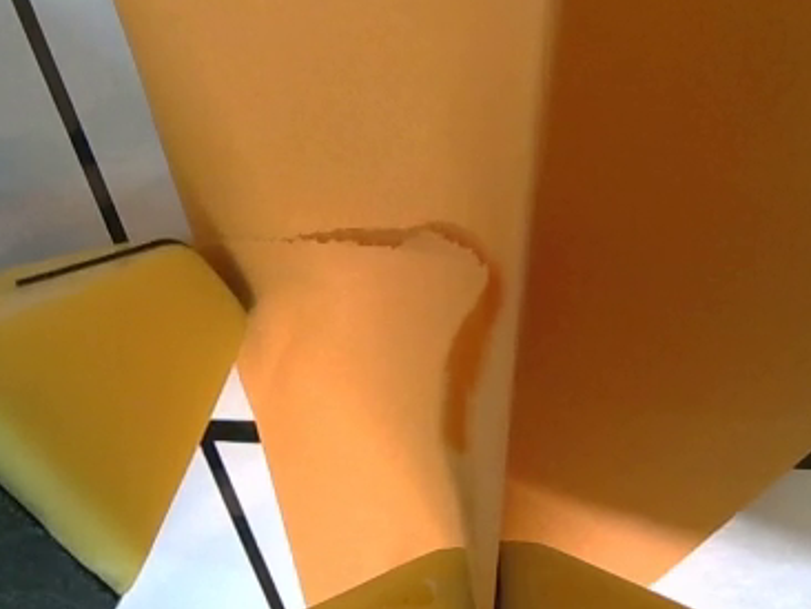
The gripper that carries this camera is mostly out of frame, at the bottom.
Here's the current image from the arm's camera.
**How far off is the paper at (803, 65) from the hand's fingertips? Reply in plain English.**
Straight-line range from the fingertips to the paper at (803, 65): 61 mm.

